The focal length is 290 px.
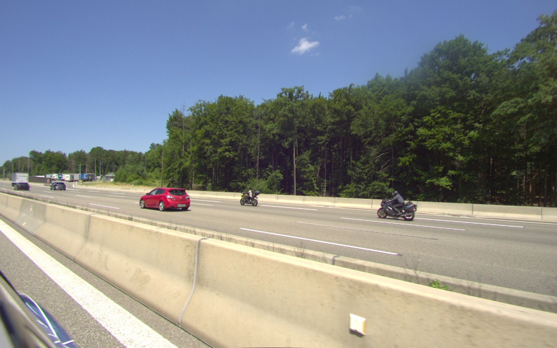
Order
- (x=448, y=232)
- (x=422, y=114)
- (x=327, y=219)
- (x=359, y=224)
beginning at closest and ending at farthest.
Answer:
1. (x=448, y=232)
2. (x=359, y=224)
3. (x=327, y=219)
4. (x=422, y=114)

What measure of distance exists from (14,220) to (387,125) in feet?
178

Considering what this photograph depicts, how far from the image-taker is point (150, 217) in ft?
49.9

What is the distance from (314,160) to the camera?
66.2 metres

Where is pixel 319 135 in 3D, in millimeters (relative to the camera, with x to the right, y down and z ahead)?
(10686, -8450, 67577)

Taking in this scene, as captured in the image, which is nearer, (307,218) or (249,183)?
(307,218)

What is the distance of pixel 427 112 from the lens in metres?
43.5

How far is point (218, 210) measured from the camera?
801 inches

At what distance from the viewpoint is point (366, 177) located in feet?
190

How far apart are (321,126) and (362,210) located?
44.5m

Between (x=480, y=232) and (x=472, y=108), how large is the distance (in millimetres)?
38235

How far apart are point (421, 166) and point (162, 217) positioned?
133 feet

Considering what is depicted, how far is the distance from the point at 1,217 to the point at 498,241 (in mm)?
18595

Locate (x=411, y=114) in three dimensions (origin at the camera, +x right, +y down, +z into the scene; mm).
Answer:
(20676, -8609, 43597)

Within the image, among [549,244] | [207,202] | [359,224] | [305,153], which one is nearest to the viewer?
[549,244]

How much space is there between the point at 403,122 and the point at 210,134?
48361 mm

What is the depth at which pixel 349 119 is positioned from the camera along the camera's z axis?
2261 inches

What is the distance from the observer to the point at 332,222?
47.1ft

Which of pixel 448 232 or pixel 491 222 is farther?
pixel 491 222

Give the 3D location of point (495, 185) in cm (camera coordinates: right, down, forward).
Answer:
(3237, 175, 4226)

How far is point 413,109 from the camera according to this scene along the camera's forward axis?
43261 mm

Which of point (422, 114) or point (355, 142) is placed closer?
point (422, 114)

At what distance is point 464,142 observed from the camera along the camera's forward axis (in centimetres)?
3894
